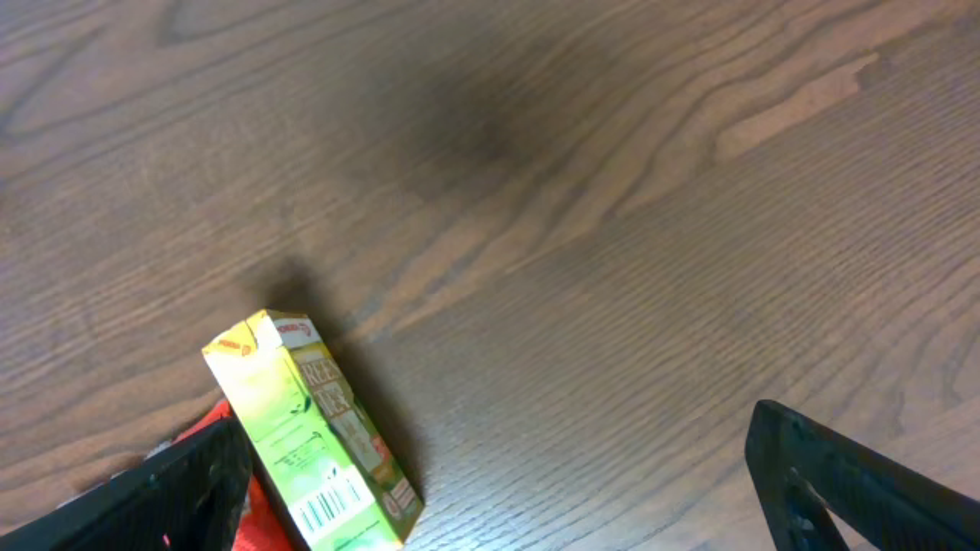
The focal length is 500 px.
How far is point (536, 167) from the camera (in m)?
0.307
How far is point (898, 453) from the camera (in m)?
0.269
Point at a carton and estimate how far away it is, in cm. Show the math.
Position in the image: (352, 502)
Edges: (266, 468), (362, 409)
Apparent span = sqrt((362 - 266)^2 + (468 - 409)^2) = 113 px
Actual span: about 5.6 cm
Distance from the camera = focal length * actual span / apparent span = 500 * 5.6 / 113 = 24.8 cm
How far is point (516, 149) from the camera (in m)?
0.309
